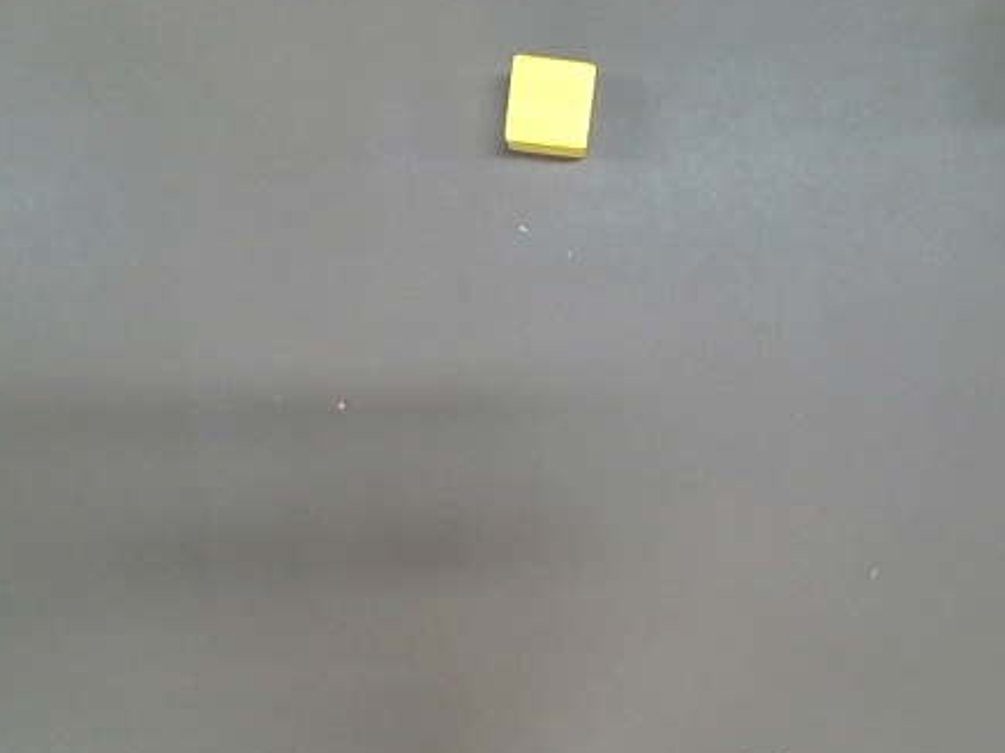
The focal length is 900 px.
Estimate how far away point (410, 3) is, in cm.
56.7
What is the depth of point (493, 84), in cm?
57.4
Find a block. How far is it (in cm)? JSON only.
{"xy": [548, 105], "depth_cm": 53.3}
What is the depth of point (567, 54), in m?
0.57
